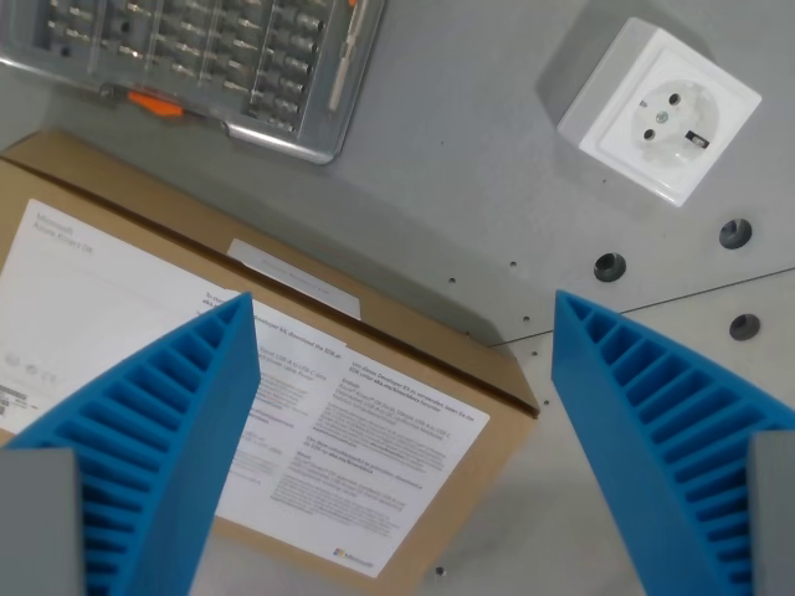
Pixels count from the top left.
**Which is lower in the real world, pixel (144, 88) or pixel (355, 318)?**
Pixel (144, 88)

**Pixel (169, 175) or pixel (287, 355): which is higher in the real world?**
Pixel (287, 355)

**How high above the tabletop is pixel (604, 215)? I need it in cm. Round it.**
0 centimeters

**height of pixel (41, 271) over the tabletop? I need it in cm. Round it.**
6 centimeters

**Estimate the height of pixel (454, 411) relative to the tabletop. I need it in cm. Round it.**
6 centimeters

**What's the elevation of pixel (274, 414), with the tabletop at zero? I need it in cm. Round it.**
6 centimeters

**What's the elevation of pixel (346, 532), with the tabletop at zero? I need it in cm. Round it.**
6 centimeters

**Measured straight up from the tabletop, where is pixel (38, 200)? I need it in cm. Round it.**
6 centimeters

